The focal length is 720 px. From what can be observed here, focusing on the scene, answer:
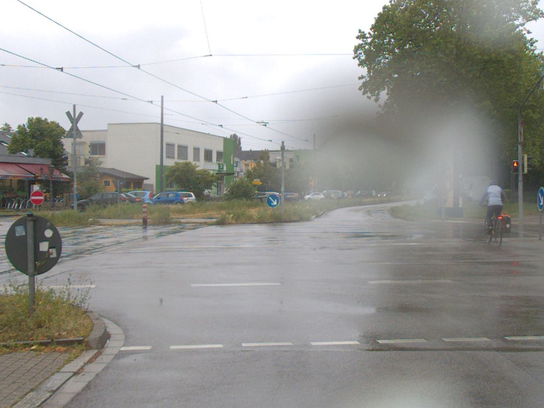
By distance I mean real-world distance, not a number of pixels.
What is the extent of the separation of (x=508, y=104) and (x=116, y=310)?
4646 centimetres

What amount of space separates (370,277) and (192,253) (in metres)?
5.34

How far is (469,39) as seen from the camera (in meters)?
44.7

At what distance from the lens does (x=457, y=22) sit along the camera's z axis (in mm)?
44816

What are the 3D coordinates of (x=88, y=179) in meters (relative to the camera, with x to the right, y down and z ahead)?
(-16.29, -2.12, 64.96)

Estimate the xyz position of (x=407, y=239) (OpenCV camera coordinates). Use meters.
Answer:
(3.88, 0.96, 20.64)

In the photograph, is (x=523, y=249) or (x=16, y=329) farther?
(x=523, y=249)

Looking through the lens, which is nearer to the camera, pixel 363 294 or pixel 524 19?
pixel 363 294

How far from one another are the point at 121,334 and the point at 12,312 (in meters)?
1.10

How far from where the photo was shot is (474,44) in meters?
52.1

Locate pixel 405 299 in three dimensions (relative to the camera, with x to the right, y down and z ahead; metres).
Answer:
(1.86, 1.27, 10.06)

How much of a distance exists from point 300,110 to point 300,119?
41cm

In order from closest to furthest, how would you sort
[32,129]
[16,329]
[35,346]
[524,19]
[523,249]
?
1. [35,346]
2. [16,329]
3. [523,249]
4. [524,19]
5. [32,129]

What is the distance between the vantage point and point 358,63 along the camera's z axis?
2010 inches

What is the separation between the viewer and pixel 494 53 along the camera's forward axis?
45.7 m

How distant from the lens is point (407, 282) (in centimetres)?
1188

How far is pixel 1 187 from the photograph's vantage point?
64.6m

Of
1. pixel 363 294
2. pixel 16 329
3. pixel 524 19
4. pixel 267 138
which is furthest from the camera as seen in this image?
pixel 524 19

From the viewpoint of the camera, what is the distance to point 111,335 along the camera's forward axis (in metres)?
7.31

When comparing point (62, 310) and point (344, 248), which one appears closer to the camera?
point (62, 310)

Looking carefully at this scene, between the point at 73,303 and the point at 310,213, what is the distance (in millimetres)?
31582

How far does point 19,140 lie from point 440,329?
60622 mm

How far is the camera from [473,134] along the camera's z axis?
169ft
